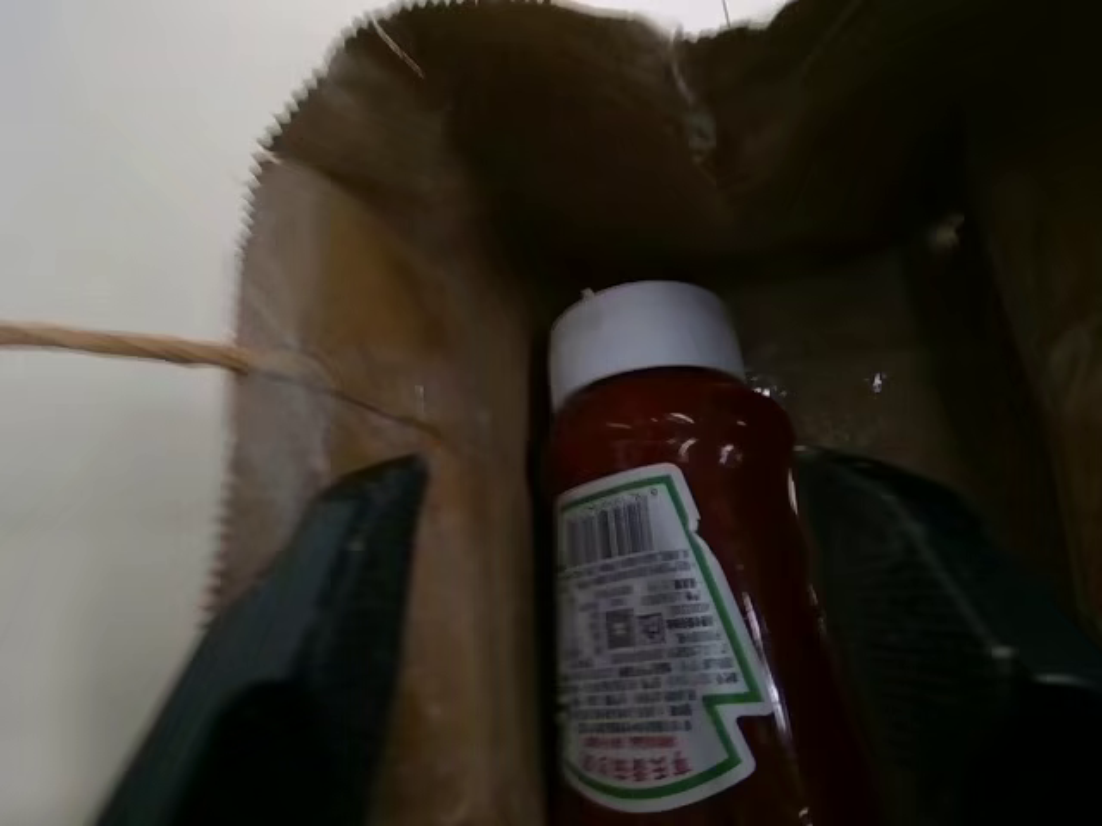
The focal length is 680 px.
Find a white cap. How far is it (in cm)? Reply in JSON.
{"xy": [641, 326], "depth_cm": 14.1}
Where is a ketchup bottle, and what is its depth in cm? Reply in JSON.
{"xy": [701, 709], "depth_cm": 11.0}
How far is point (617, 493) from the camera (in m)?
0.129
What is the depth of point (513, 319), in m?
0.152
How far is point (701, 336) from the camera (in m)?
0.141
